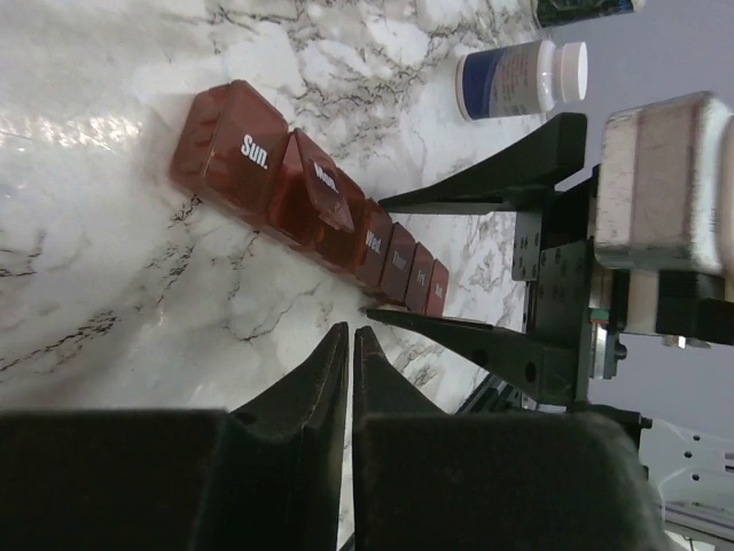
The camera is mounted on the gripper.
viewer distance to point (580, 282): 16.3 cm
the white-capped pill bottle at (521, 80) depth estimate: 31.8 cm
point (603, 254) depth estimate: 11.6 cm
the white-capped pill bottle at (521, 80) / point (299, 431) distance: 32.3 cm
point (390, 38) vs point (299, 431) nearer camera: point (299, 431)
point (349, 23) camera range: 22.7 cm
